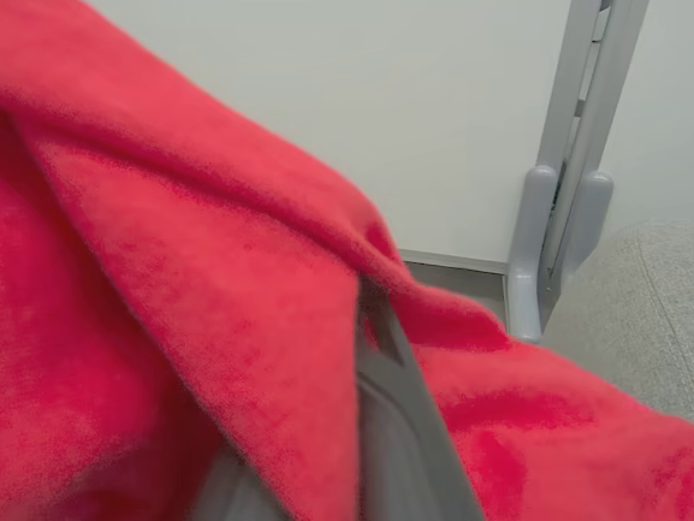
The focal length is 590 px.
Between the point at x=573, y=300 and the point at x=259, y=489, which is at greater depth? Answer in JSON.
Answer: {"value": "point at x=573, y=300"}
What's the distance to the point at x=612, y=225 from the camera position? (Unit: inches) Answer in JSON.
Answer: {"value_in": 31}
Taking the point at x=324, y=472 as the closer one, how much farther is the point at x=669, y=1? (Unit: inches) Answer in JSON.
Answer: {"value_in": 23}
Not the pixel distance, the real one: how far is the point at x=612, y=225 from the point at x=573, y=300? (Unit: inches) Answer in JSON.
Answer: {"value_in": 13}
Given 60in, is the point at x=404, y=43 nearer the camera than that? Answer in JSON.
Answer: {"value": true}
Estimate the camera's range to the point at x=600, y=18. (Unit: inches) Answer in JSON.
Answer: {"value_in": 26}
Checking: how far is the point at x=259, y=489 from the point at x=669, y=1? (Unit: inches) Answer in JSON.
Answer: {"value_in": 29}
